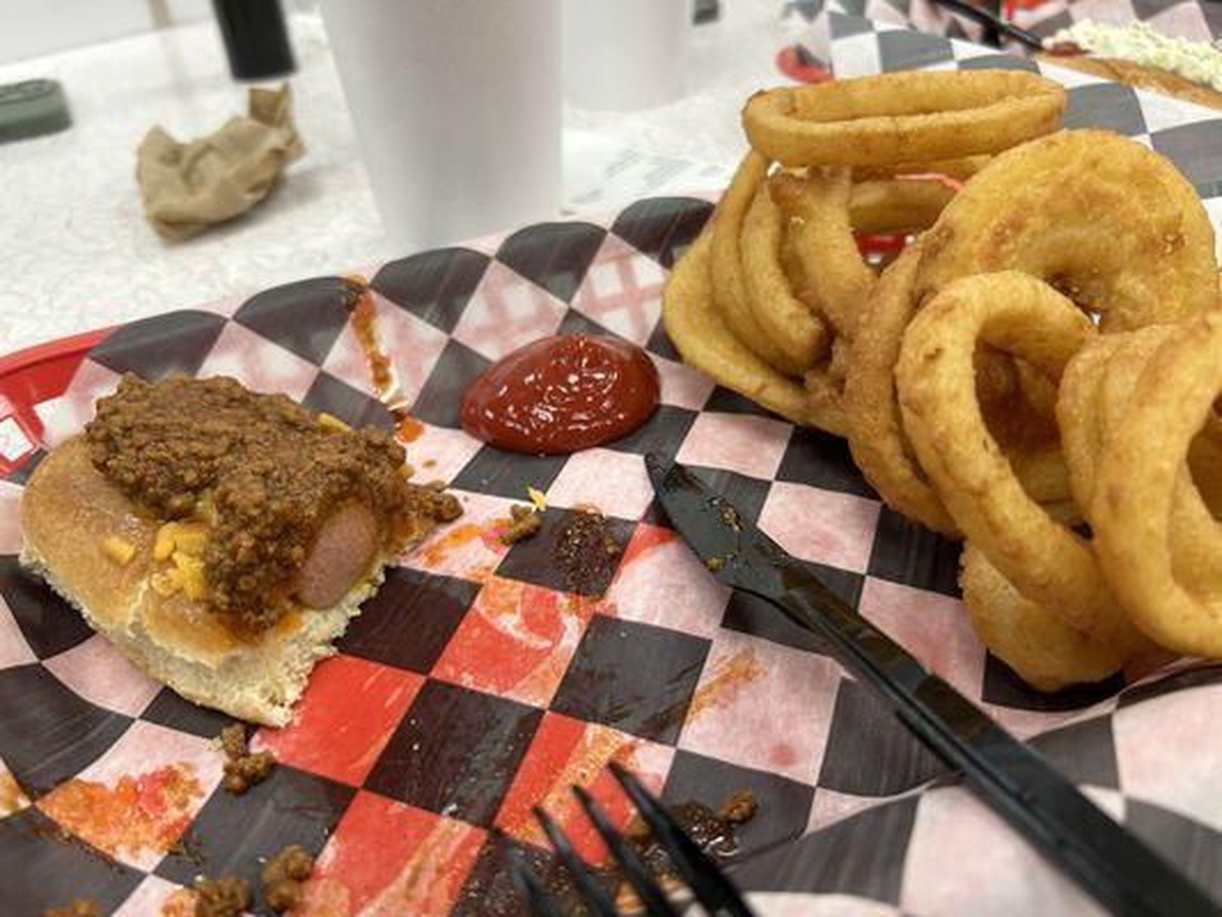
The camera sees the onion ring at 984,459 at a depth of 303 millimetres.
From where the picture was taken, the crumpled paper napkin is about 560 millimetres away.
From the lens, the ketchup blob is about 412 millimetres away.
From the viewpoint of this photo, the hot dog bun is 347 millimetres away.
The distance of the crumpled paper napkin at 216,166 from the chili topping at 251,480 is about 243 millimetres.
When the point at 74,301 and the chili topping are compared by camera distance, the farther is the point at 74,301.
